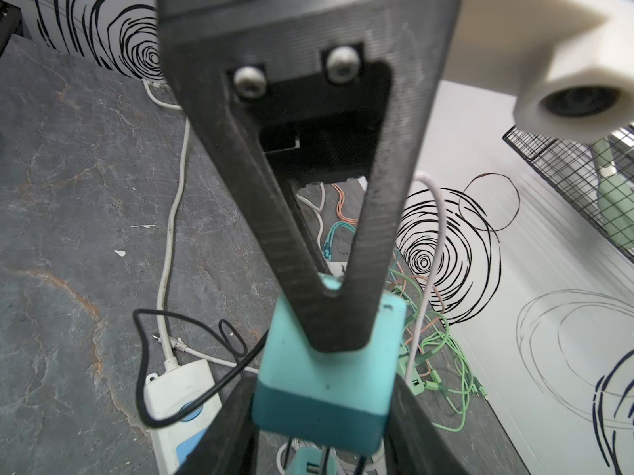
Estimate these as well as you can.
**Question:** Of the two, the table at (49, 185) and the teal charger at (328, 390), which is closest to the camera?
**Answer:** teal charger

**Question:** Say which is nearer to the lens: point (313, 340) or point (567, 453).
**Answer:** point (313, 340)

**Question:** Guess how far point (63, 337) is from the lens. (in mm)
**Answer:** 228

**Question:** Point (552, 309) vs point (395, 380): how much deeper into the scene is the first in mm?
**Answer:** 401

